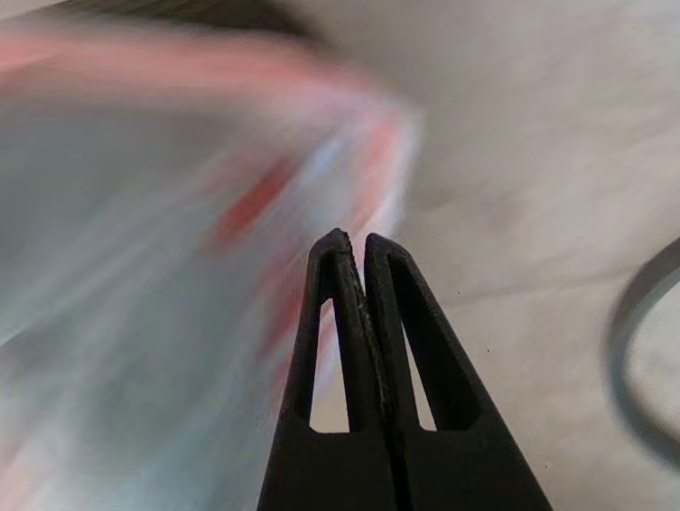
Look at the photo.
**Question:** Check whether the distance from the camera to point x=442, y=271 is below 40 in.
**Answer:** yes

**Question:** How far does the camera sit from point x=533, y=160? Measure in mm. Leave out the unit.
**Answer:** 336

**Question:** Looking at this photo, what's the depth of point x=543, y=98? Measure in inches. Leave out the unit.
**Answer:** 12.4

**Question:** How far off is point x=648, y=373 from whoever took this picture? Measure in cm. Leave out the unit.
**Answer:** 40.1

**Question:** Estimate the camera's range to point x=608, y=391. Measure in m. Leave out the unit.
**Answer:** 0.418

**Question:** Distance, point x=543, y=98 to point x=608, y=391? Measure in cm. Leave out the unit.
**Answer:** 22.5

